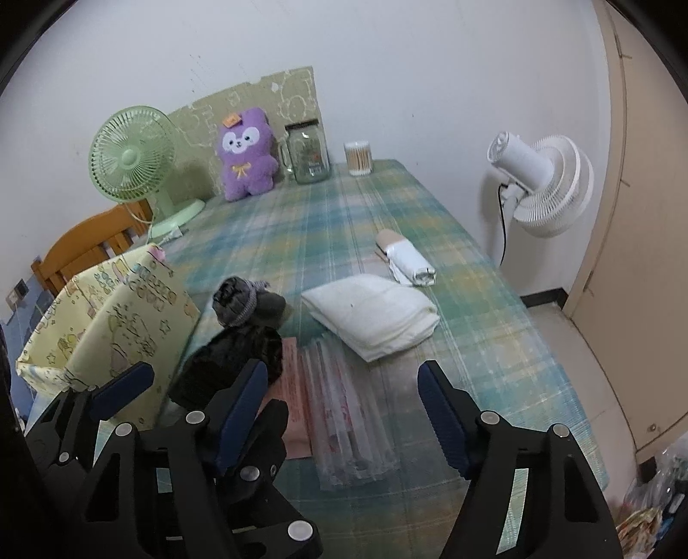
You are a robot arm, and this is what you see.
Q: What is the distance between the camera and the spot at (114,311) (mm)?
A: 141
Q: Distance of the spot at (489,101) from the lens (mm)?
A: 482
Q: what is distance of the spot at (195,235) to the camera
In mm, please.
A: 445
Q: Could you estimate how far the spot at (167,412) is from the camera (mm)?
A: 174
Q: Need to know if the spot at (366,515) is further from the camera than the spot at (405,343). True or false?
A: false
